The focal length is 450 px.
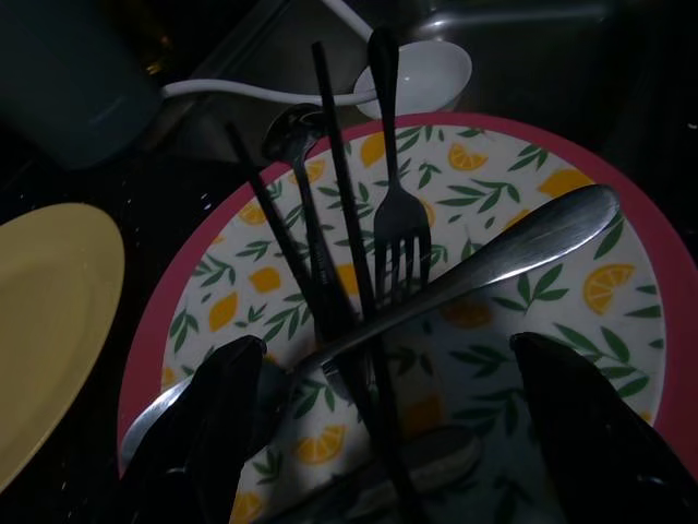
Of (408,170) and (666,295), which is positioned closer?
(666,295)

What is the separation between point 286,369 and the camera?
0.544 ft

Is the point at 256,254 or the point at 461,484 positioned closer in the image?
the point at 461,484

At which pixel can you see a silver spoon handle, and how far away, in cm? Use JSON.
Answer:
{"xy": [480, 269], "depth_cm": 15.1}

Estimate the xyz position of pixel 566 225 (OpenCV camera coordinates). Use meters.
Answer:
(0.072, -0.013, 0.148)

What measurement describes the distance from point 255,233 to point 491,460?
0.142m

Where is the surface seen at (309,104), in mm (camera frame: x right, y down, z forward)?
(-27, -95, 258)

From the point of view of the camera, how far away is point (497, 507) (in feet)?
0.393

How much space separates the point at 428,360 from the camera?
0.500ft

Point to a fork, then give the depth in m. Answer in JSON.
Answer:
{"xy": [395, 219], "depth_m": 0.190}

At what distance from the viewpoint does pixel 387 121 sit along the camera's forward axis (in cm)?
21.5

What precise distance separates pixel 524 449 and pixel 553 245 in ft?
0.218

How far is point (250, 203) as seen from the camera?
0.222 m

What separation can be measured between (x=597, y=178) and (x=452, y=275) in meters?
0.066

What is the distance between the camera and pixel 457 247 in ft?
0.566

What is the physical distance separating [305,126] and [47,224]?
190mm

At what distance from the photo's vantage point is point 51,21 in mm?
274

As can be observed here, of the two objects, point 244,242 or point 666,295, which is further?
point 244,242

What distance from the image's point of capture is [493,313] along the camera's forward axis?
0.506 feet
